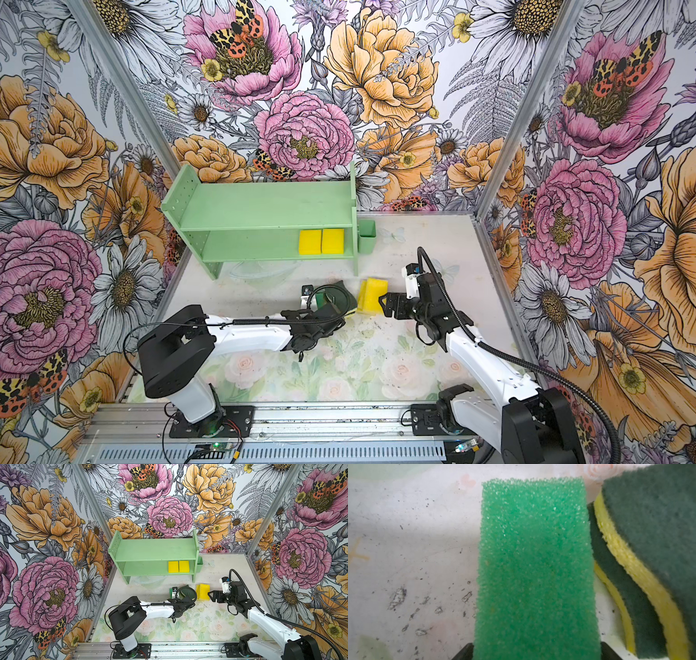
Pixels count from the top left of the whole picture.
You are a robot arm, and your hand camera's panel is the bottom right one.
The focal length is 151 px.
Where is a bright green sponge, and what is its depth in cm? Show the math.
Location: (537, 576)
Edges: (478, 586), (592, 583)
Apparent size = √((592 - 478)² + (586 - 583)²) = 114 px
Physical size ≈ 6.3 cm
Depth = focal length × physical size / apparent size = 151 × 6.3 / 114 = 8.3 cm
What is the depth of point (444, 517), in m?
0.141
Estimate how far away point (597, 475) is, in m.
0.150
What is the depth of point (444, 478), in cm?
15.1
